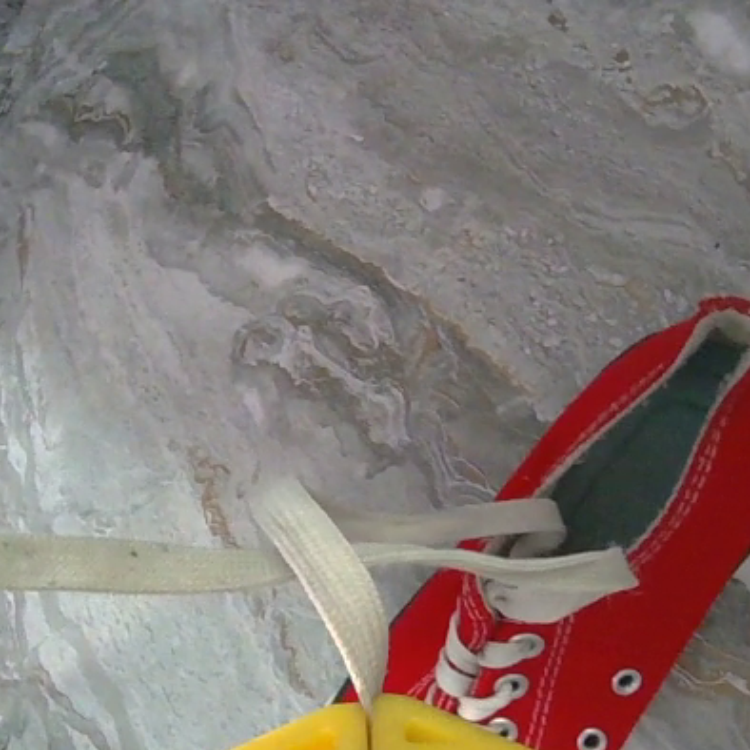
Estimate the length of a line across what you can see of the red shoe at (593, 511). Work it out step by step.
Real size ≈ 6.3 cm
Endpoints: (523, 463), (716, 596)
Size in the image = √((716 − 523)² + (596 − 463)²) = 234 px
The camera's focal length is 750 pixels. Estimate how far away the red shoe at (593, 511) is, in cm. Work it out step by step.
Depth = focal length × real size ÷ size in the image = 750 × 6.3 ÷ 234 = 20.2 cm
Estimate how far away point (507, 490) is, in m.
0.225
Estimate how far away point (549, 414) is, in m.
0.265
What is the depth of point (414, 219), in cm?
30.6
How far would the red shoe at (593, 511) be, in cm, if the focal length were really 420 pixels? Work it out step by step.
Depth = focal length × real size ÷ size in the image = 420 × 6.3 ÷ 234 = 11.3 cm
